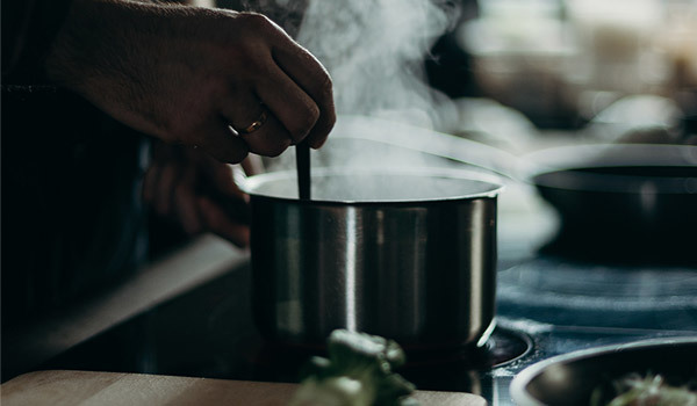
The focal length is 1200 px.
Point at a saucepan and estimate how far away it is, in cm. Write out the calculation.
Location: (375, 255)
Edges: (252, 253), (494, 258)
Size in the image = sqrt((494 - 252)^2 + (258 - 253)^2) = 242 px
True size ≈ 16.3 cm
Depth = focal length * true size / size in the image = 1200 * 16.3 / 242 = 80.8 cm
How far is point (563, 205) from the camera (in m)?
1.160
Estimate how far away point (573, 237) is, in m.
1.171
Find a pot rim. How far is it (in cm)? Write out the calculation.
Location: (388, 172)
Edges: (239, 186), (502, 183)
Size in the image = sqrt((502 - 239)^2 + (186 - 183)^2) = 263 px
True size ≈ 19.2 cm
Depth = focal length * true size / size in the image = 1200 * 19.2 / 263 = 87.6 cm
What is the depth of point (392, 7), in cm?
118.5
